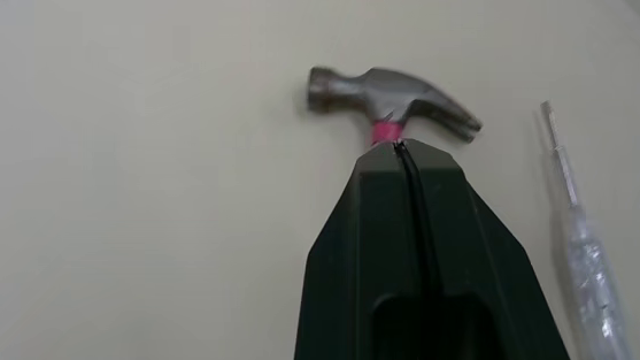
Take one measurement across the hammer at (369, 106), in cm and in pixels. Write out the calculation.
True span ~ 6.4 cm
Opposite edges: (308, 105), (462, 108)
Span in the image = sqrt((462 - 308)**2 + (108 - 105)**2) = 154 px
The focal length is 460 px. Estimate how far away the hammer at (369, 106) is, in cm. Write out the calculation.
Depth = focal length * true span / span in the image = 460 * 6.4 / 154 = 19.1 cm
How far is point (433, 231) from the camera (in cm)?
6.4
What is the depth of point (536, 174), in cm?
18.0
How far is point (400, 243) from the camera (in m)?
0.064
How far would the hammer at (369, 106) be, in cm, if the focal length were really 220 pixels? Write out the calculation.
Depth = focal length * true span / span in the image = 220 * 6.4 / 154 = 9.1 cm
